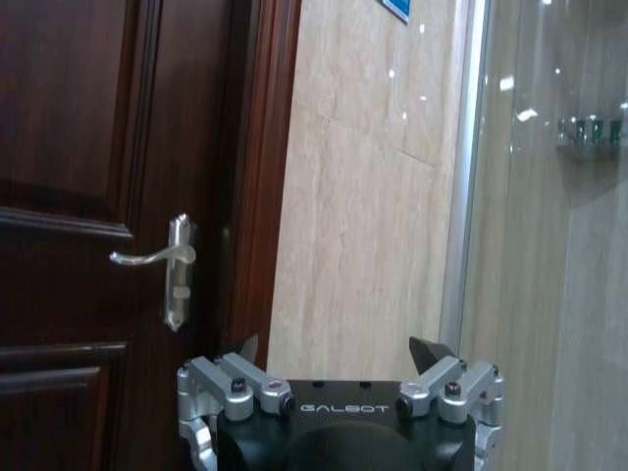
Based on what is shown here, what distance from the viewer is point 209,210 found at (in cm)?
56.2

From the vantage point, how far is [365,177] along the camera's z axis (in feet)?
2.142

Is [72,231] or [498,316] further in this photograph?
[498,316]

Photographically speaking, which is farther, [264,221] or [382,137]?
[382,137]

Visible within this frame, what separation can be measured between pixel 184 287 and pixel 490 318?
0.837m

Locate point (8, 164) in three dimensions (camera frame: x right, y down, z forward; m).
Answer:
(-0.411, -0.073, 0.421)

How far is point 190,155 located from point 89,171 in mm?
146

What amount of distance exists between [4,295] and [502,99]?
111.7 cm

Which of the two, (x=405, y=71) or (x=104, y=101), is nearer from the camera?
(x=104, y=101)

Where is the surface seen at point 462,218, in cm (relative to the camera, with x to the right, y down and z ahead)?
(36.5, -3.9, 80.8)

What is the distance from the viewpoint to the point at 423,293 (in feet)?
2.540

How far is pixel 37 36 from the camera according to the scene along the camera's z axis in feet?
1.417

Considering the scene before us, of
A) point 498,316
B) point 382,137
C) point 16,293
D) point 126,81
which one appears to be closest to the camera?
point 16,293

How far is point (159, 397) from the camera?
53.4 cm

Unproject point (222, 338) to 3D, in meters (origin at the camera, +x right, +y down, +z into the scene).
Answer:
(-0.156, 0.120, 0.513)

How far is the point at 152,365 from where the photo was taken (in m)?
0.526

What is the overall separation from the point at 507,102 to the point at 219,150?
0.841 m

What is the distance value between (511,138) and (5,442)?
1.204m

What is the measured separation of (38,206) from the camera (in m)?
0.440

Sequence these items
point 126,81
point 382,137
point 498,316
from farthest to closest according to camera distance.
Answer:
1. point 498,316
2. point 382,137
3. point 126,81

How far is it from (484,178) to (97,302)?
34.89 inches

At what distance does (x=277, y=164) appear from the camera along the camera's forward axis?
0.514m

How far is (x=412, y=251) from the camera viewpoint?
0.745 metres
